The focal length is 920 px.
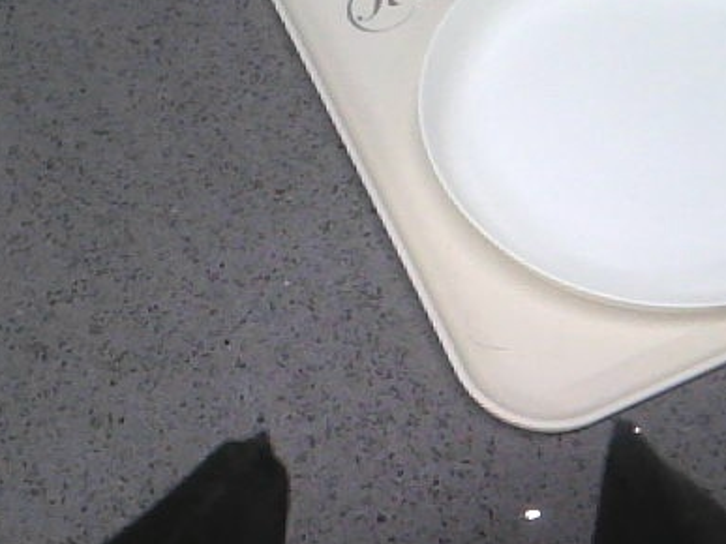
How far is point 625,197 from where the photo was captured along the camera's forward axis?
1.109 feet

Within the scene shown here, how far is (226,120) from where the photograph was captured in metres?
0.384

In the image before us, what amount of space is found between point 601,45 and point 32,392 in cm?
25.6

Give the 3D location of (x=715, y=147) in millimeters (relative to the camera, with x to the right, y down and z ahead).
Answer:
(135, -48, 344)

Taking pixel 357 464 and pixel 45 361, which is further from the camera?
pixel 45 361

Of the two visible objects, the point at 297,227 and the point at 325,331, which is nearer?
the point at 325,331

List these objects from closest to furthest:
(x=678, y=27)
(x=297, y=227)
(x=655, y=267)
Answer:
(x=655, y=267), (x=297, y=227), (x=678, y=27)

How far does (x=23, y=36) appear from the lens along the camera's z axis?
0.421 meters

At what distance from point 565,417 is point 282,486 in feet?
0.632

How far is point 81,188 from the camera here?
14.77 inches

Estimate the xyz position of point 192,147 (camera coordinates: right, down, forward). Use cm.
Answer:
(-6.8, -5.0, 37.9)

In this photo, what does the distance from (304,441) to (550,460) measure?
8.2 cm

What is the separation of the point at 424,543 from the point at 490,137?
0.159m

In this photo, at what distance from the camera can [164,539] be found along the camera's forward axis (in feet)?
0.297

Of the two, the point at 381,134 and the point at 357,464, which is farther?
the point at 381,134

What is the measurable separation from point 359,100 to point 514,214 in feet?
0.281

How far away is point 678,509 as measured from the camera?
96mm

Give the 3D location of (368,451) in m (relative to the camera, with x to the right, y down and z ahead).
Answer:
(0.002, 0.059, 0.304)

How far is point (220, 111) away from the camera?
387 millimetres

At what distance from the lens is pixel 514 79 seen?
37.3cm

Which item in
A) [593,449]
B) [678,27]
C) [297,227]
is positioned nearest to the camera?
[593,449]

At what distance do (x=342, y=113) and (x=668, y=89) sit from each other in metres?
0.130

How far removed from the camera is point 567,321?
12.49 inches
